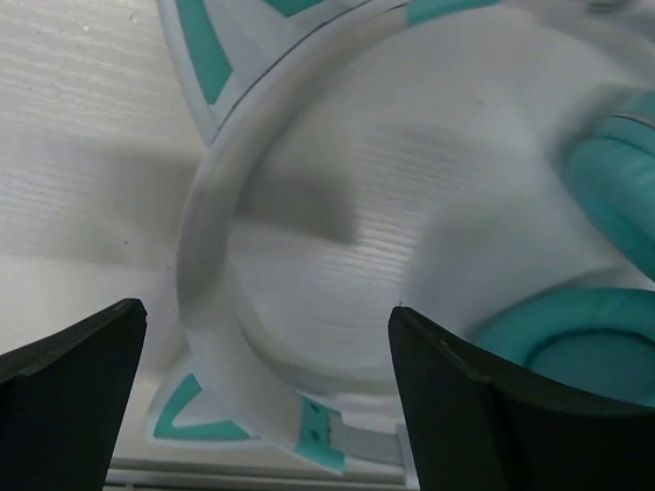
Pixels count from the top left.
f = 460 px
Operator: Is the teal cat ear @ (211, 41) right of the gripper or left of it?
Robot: Left.
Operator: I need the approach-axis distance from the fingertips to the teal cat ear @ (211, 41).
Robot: 3.9 cm.
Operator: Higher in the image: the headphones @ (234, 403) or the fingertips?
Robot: The fingertips.
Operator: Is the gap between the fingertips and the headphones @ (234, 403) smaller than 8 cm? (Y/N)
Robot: Y.
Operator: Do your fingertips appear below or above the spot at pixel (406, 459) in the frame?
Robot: Above.
